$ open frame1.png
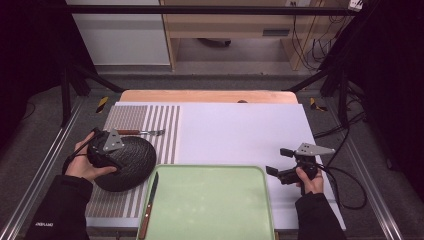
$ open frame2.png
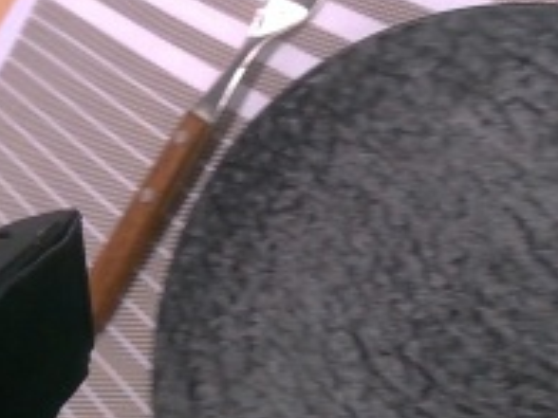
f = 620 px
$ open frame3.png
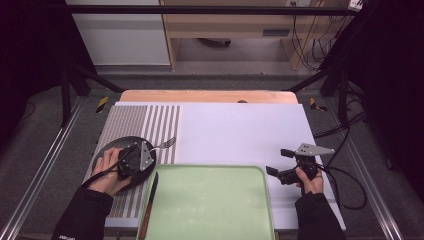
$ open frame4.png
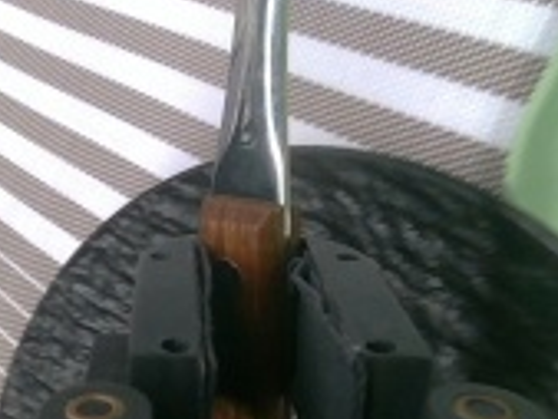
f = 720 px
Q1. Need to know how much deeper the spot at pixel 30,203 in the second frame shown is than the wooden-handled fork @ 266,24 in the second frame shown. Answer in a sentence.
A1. Seen from the camera, the spot at pixel 30,203 in the second frame shown lies further off than the wooden-handled fork @ 266,24 in the second frame shown by about 4.7 centimetres.

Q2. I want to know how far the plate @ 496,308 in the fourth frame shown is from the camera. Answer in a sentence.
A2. From where the picture was taken, the plate @ 496,308 in the fourth frame shown is about 15.6 centimetres away.

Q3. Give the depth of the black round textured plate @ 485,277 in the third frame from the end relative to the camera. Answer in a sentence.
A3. The distance from the camera to the black round textured plate @ 485,277 in the third frame from the end is 17.9 centimetres.

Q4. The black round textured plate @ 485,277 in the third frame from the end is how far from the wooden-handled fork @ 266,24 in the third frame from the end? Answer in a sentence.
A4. A string stretched from the wooden-handled fork @ 266,24 in the third frame from the end to the black round textured plate @ 485,277 in the third frame from the end would measure 13.7 centimetres.

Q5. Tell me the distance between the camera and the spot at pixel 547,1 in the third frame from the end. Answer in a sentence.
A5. Seen from the camera, the spot at pixel 547,1 in the third frame from the end lies at a depth of 19.6 centimetres.

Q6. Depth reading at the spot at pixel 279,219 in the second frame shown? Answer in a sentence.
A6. The spot at pixel 279,219 in the second frame shown sits 20.8 centimetres from the camera.

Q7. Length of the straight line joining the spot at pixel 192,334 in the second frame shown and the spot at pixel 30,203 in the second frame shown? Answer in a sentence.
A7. A string stretched from the spot at pixel 192,334 in the second frame shown to the spot at pixel 30,203 in the second frame shown would measure 13.1 centimetres.

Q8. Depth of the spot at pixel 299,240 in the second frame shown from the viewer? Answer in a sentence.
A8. The range from the camera to the spot at pixel 299,240 in the second frame shown is 20.5 centimetres.

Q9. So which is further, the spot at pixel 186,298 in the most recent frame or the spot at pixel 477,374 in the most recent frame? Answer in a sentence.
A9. Seen from the camera, of the spot at pixel 186,298 in the most recent frame and the spot at pixel 477,374 in the most recent frame the further one is the spot at pixel 477,374 in the most recent frame.

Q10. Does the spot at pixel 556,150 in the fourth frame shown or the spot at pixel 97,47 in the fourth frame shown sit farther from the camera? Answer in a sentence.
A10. Between the spot at pixel 556,150 in the fourth frame shown and the spot at pixel 97,47 in the fourth frame shown, the greater distance from the camera belongs to the spot at pixel 97,47 in the fourth frame shown.

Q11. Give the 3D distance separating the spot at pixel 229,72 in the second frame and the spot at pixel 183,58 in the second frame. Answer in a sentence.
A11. The distance from the spot at pixel 229,72 in the second frame to the spot at pixel 183,58 in the second frame is 3.1 centimetres.

